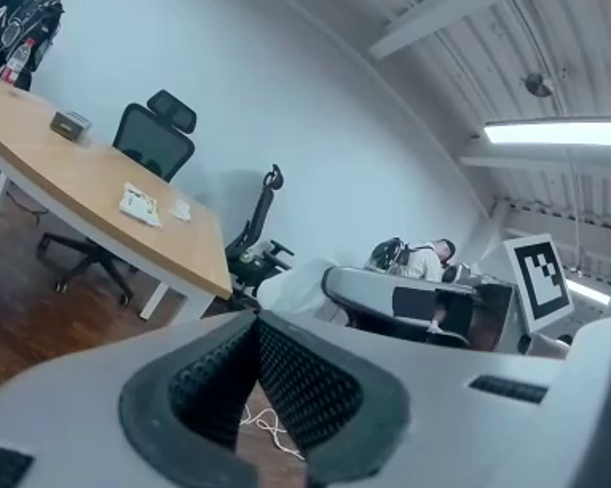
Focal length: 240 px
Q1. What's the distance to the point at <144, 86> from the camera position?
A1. 1.36 m.

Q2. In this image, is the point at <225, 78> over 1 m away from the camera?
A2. Yes.

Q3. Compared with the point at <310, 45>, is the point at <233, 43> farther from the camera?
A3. No.

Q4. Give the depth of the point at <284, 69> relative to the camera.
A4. 1.74 m.

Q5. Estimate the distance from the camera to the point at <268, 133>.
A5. 1.89 m.

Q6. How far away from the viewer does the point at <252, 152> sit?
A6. 1.89 m.

